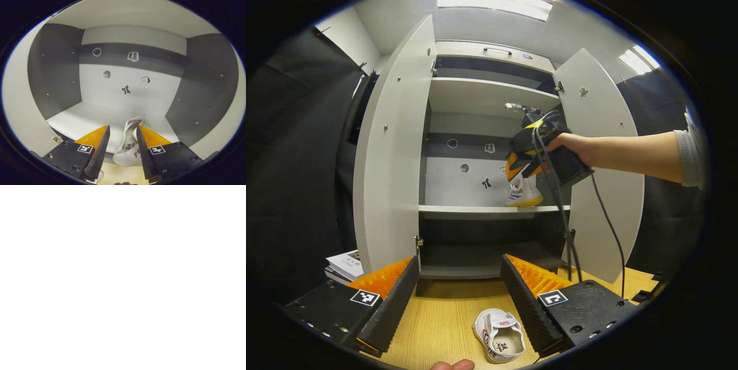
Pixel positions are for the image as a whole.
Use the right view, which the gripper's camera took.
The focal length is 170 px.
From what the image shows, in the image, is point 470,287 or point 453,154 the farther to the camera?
point 453,154

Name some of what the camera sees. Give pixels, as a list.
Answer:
- table (440, 319)

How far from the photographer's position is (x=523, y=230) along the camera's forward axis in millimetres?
644

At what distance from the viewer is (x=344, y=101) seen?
21.29 inches

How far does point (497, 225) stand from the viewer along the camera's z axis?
61.3 centimetres

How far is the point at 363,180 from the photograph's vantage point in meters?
0.115

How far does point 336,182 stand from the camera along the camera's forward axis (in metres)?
0.578

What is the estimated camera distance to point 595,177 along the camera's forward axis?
0.365 m

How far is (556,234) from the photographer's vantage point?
0.504m

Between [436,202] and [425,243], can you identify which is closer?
[425,243]

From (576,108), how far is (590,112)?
0.068m

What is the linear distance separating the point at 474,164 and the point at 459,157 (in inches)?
2.83

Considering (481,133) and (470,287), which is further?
(481,133)

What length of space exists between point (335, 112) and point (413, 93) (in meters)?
0.764

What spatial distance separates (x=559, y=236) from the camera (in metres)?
0.487

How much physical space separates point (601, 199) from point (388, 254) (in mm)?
444

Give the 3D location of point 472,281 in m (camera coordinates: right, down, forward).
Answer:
(-0.052, 0.366, 0.464)

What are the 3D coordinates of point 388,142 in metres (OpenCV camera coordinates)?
(-0.123, -0.060, 0.165)
